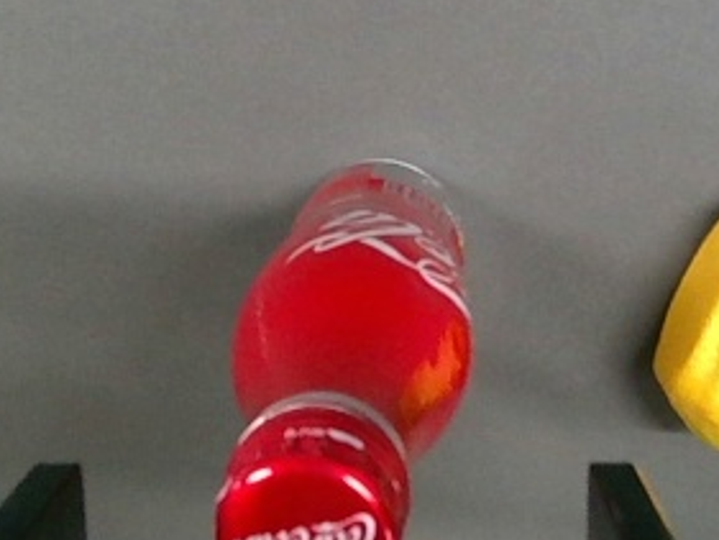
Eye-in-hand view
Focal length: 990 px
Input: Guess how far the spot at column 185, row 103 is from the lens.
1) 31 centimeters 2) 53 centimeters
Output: 1
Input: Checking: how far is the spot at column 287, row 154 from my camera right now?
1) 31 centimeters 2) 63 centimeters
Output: 1
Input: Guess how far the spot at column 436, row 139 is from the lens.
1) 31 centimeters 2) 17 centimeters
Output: 1
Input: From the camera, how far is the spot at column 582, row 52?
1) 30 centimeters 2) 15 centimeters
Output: 1
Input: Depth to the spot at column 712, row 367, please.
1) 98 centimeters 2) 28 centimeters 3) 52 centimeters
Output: 2
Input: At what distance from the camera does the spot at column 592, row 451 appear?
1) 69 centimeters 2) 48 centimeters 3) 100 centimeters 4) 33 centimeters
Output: 4
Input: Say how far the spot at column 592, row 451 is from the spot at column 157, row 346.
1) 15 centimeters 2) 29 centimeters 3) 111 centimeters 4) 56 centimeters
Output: 1
